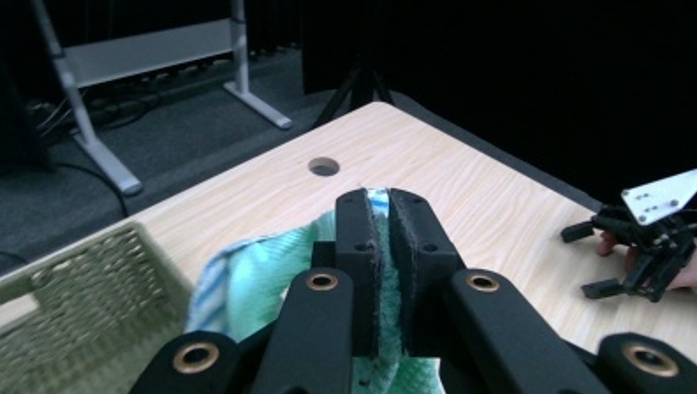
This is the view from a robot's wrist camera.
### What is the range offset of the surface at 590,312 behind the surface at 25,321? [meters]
Roughly 0.160 m.

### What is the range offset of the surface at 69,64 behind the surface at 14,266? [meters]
Roughly 0.259 m.

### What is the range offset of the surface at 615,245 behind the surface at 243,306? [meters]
Roughly 0.411 m.

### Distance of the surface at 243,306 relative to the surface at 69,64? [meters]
Roughly 1.684 m.

